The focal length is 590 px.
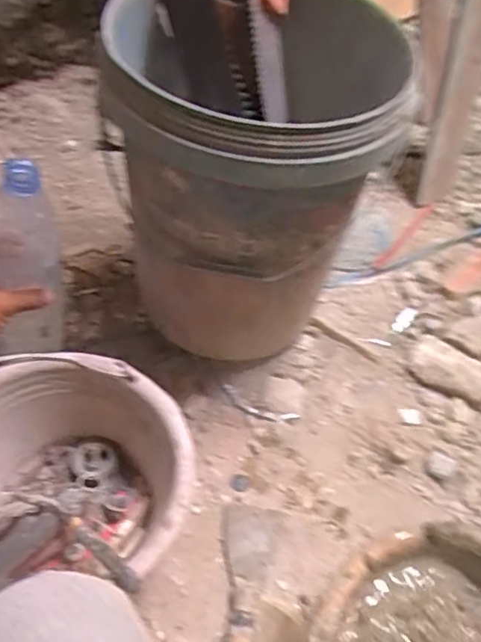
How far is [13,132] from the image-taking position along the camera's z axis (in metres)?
1.032

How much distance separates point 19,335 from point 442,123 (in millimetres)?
748

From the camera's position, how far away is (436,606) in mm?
500

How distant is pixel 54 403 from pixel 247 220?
28.9 cm

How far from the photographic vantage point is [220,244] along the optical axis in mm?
616

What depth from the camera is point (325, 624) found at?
0.468 metres

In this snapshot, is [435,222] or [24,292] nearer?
[24,292]

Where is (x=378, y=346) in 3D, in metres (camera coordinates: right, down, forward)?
(0.201, 0.037, 0.856)

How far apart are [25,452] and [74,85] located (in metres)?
0.728

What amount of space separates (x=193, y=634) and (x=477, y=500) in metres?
0.377

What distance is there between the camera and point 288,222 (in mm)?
581

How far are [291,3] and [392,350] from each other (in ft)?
1.534

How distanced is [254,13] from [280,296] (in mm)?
304

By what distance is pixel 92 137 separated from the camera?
41.29 inches

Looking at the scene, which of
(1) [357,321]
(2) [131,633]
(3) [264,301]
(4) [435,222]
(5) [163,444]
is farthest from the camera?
(4) [435,222]

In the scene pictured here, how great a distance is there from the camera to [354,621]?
19.50 inches

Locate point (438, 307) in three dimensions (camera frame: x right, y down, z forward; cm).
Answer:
(30.2, -2.0, 89.9)

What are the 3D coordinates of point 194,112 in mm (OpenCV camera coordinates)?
(-38, -170, 486)

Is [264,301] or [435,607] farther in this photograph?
[264,301]

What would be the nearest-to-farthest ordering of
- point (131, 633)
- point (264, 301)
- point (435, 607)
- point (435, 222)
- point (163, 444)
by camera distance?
point (131, 633) → point (435, 607) → point (163, 444) → point (264, 301) → point (435, 222)

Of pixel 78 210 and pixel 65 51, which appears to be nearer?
pixel 78 210

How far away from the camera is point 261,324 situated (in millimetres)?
754

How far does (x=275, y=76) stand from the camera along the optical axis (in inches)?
26.94
